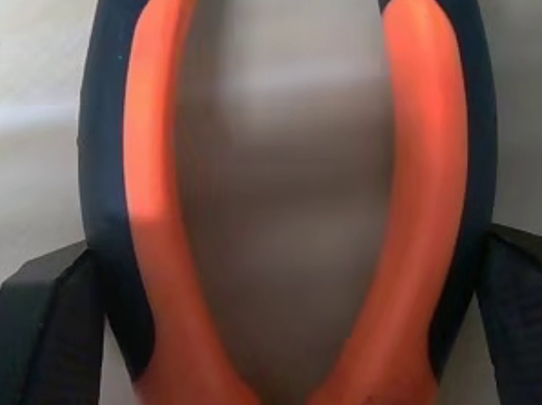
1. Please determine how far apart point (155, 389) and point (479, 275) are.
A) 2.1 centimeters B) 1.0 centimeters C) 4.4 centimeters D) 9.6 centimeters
C
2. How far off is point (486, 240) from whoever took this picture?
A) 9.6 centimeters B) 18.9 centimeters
A
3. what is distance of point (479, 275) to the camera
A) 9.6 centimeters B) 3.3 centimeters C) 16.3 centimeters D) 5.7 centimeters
A
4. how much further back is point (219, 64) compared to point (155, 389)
2.2 centimeters
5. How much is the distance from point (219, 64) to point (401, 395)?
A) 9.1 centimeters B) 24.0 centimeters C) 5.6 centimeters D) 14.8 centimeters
C
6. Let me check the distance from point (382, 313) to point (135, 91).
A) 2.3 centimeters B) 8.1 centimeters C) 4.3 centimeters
C
